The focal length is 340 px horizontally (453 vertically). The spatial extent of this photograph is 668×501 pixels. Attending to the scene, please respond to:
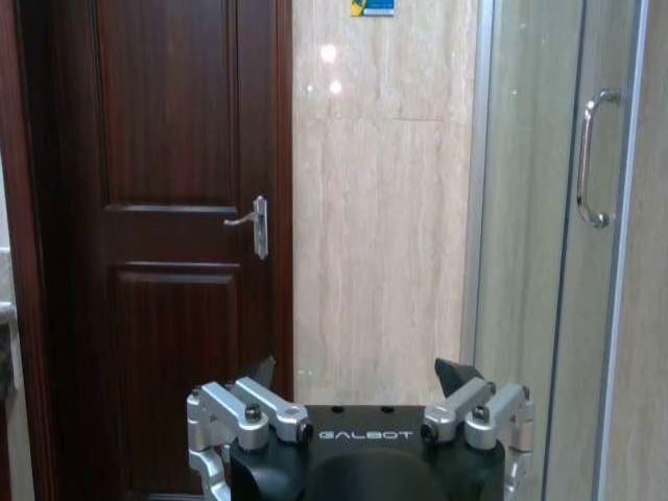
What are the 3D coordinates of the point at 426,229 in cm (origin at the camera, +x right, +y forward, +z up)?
(24.4, 95.5, 5.7)

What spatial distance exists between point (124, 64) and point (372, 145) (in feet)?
2.485

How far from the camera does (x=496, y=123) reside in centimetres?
88.7

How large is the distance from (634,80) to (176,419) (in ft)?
4.246

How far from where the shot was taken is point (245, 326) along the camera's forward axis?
1.073m

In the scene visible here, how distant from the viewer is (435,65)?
0.914 metres

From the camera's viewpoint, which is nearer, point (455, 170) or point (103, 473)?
point (455, 170)

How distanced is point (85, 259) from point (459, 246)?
1147 millimetres

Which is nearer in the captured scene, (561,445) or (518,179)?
(561,445)

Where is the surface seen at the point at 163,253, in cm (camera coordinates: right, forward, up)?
(-55.1, 105.9, 0.8)

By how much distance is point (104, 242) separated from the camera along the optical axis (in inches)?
41.67

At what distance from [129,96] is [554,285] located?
1.164 m

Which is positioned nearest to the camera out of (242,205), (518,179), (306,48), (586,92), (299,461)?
(299,461)

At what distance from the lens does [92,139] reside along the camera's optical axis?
1.025 m

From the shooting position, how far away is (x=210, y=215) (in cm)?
104.3

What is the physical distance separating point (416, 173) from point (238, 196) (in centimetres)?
53.1

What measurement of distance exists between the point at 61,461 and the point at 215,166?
850 mm

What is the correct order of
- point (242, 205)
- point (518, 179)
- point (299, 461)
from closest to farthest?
1. point (299, 461)
2. point (518, 179)
3. point (242, 205)

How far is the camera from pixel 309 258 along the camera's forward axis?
0.963m

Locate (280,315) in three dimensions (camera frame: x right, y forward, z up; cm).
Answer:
(-16.8, 96.6, -12.6)

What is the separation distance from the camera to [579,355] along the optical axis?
22.61 inches

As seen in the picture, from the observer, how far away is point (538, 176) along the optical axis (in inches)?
27.14

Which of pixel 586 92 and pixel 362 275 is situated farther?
pixel 362 275
